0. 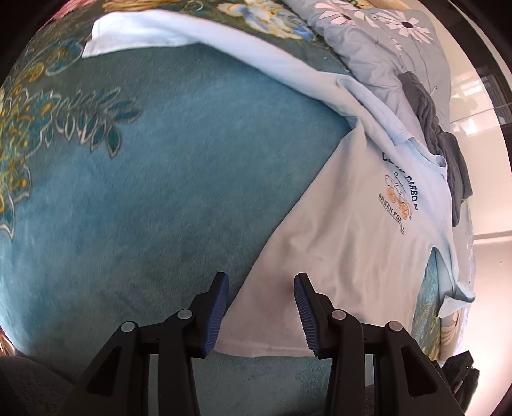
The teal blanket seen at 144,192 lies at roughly 11.7 centimetres from the camera.
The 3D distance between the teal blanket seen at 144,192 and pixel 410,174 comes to 36.5 centimetres.
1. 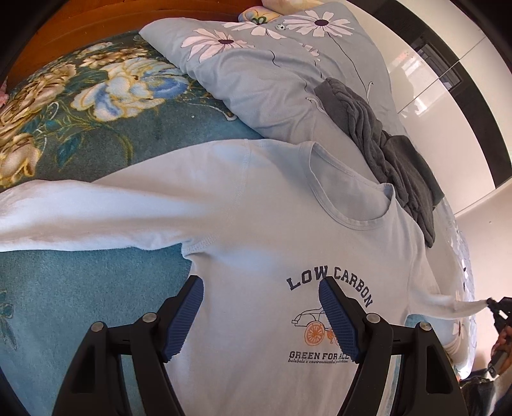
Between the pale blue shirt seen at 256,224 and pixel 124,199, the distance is 12.1 centimetres.
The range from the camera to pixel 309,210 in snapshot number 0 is 17.1 centimetres.
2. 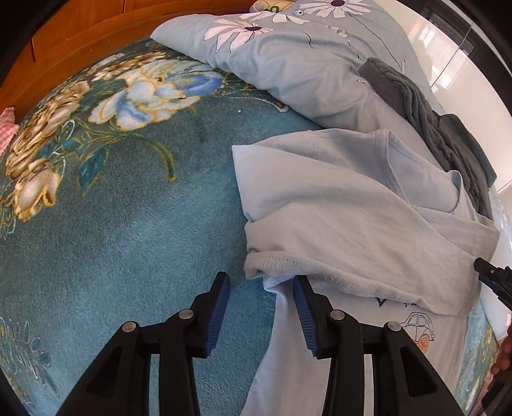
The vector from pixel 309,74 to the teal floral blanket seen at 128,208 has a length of 22.9 centimetres.
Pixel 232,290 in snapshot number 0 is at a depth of 13.7 centimetres.
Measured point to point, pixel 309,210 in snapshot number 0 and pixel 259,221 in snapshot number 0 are 5.0 centimetres apart.
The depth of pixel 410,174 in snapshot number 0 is 24.9 centimetres.
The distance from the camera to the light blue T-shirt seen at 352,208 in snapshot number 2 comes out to 14.1 centimetres.
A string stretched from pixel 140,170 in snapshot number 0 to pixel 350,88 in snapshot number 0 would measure 29.4 centimetres.
